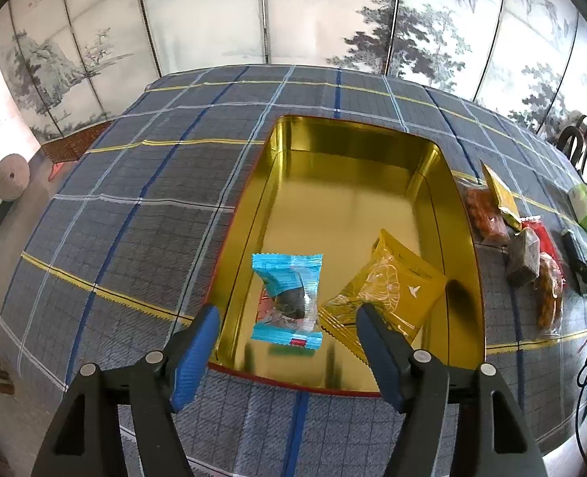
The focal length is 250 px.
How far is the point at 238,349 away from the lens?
0.158 m

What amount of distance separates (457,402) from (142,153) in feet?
1.291

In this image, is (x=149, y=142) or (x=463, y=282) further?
(x=149, y=142)

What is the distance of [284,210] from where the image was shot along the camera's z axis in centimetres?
22.5

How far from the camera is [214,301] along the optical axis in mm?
138

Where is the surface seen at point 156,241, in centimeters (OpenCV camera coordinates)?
(-12.8, 0.2, 20.7)

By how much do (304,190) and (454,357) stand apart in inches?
7.82

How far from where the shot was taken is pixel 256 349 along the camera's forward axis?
0.519 ft

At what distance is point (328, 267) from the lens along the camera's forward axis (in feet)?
0.638

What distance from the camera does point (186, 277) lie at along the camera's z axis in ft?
0.617

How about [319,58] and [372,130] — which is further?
[319,58]

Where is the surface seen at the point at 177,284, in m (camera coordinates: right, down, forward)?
(-0.095, 0.038, 0.184)

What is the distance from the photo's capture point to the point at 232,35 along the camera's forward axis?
0.725m

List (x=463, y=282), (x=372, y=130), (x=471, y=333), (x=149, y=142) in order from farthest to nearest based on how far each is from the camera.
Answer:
1. (x=149, y=142)
2. (x=372, y=130)
3. (x=463, y=282)
4. (x=471, y=333)

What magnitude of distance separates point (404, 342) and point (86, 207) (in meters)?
0.354

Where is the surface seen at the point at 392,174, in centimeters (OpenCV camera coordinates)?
(11.0, -7.2, 25.5)

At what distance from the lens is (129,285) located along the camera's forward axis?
7.12 inches

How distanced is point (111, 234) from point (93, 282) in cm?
5.6

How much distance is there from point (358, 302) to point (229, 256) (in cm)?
9.2

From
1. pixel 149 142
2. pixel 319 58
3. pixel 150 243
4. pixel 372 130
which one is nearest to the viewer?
pixel 150 243

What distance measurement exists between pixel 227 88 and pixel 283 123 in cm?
25.7

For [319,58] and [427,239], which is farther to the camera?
[319,58]

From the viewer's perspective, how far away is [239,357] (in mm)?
154
